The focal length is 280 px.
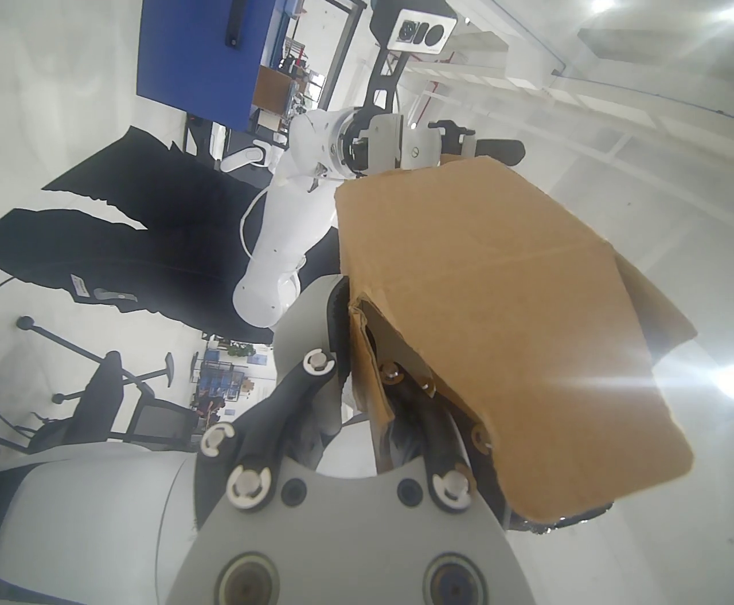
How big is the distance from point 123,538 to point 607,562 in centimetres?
456.9

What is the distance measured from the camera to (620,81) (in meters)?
3.869

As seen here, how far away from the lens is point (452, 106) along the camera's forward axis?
6206 mm

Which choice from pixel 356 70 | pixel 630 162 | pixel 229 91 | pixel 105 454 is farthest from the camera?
pixel 356 70

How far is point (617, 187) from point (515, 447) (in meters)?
5.912

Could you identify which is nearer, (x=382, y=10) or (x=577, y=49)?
(x=382, y=10)

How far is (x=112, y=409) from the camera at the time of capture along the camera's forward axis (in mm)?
1193

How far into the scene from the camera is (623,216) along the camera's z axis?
391.3 cm

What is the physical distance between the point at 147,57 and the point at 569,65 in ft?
22.487

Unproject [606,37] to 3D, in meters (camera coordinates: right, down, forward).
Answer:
(3.962, -4.203, 3.732)

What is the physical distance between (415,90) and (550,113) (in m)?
3.318

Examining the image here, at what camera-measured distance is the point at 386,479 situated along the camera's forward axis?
6.1 cm

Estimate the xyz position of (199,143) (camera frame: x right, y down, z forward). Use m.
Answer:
(-1.554, -1.569, 2.621)

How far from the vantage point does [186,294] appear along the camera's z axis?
1.989ft

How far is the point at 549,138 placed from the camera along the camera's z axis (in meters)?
4.738

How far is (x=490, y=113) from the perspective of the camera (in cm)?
538.7

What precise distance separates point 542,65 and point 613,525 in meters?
6.763

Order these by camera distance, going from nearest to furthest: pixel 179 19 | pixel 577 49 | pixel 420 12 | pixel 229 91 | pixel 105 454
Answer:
pixel 420 12 < pixel 105 454 < pixel 179 19 < pixel 229 91 < pixel 577 49

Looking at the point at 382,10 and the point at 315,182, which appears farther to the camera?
the point at 315,182

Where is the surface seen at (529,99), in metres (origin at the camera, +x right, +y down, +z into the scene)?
(3.271, -3.830, 4.912)

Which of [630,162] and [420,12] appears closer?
[420,12]

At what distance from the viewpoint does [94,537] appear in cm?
27.1

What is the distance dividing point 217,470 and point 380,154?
24.5cm
